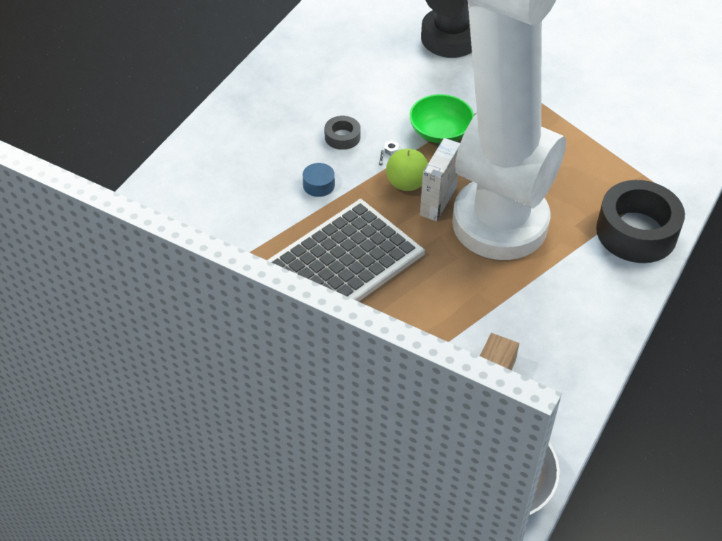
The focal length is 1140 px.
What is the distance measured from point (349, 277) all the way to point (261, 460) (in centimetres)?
52.5

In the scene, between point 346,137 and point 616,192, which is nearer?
point 616,192

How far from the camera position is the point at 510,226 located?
1550 mm

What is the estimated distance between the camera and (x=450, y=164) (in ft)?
5.132

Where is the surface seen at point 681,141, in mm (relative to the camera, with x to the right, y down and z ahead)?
(484, -194, 1719)

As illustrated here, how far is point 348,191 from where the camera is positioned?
5.396ft

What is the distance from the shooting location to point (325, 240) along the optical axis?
1561 millimetres

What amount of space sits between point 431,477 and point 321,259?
2.241ft

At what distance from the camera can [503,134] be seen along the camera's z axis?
4.536 feet

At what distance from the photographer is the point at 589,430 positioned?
4.567ft

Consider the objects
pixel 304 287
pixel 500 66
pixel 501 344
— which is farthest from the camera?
pixel 501 344

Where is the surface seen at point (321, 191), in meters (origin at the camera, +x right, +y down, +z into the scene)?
(-0.056, -0.113, 1.630)

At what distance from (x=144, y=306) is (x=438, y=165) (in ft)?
2.306

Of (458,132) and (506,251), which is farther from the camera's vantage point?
(458,132)

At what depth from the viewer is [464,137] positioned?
1.471 m

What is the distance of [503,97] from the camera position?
131.3cm

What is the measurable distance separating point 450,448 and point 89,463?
56.0 centimetres
